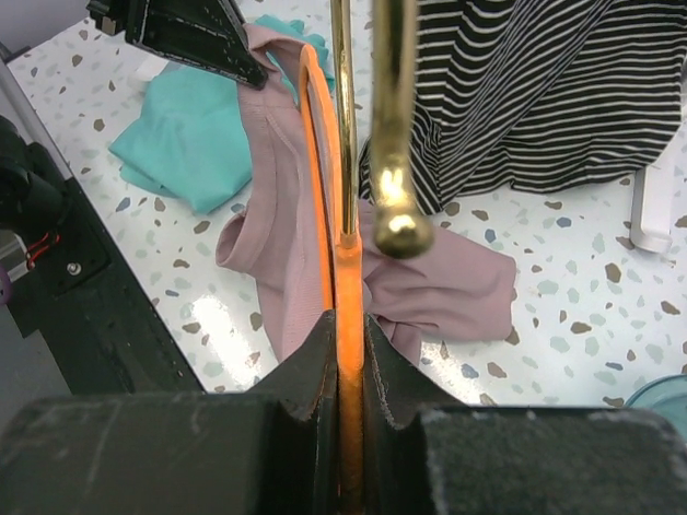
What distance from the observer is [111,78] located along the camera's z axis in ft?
1.882

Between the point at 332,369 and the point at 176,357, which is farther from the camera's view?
the point at 176,357

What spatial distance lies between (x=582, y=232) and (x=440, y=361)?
0.208m

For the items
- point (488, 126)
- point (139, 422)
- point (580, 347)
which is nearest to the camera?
point (139, 422)

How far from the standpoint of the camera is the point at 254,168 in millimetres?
328

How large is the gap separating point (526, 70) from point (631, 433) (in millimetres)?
379

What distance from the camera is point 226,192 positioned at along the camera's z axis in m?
0.481

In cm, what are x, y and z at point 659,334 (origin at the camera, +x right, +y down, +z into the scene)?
(31.3, 7.6, 41.3)

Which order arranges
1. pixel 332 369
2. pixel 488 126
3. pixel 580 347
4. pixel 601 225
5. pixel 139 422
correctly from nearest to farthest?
pixel 139 422 → pixel 332 369 → pixel 488 126 → pixel 580 347 → pixel 601 225

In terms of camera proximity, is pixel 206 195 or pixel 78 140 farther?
pixel 78 140

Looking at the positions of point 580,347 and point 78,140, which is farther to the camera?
point 78,140

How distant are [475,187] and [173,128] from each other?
349mm

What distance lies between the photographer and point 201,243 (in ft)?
1.591

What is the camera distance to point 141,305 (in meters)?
0.465

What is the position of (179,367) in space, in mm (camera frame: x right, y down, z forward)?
(-167, 113, 440)

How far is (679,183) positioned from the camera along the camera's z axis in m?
0.461

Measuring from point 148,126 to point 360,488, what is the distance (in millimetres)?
511

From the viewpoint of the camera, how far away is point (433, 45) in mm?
314

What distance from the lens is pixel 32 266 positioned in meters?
0.486

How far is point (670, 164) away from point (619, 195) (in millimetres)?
58

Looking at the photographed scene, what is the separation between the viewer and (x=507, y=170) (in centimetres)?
46.2

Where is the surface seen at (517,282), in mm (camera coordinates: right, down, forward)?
(181, 26, 441)

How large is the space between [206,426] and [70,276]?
1.737 feet
